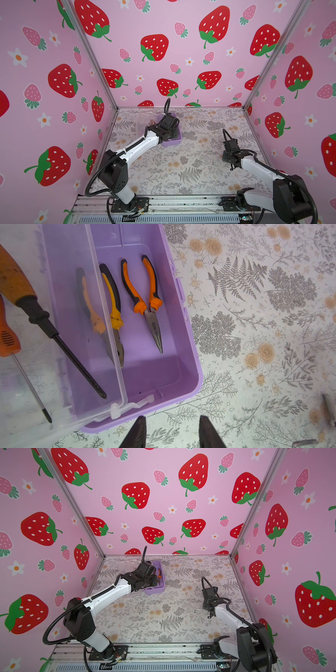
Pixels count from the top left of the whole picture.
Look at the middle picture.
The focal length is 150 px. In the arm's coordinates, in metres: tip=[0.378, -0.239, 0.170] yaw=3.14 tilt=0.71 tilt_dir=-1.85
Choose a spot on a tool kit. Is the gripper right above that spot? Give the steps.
Tool kit: at (155, 379)
Going straight down, the gripper lands at: (154, 399)
Gap right in the picture ≈ 0.008 m
Gap up in the picture ≈ 0.021 m
Picture right, in the arm's axes = (cos(yaw), sin(yaw)) = (cos(3.14), sin(3.14)) = (-1.000, 0.002)
Picture up, in the arm's axes = (-sin(yaw), cos(yaw)) = (-0.002, -1.000)
Move = gap right × picture right + gap up × picture up = 0.008 × (-1.000, 0.002) + 0.021 × (-0.002, -1.000) = (-0.008, -0.021) m
Target = tip + move = (0.378, -0.239) + (-0.008, -0.021) = (0.370, -0.260) m
Length of the move = √((-0.008)² + (-0.021)²) = 0.022 m
Lined up (within 0.02 m)? 0.022 ≥ 0.02, so no
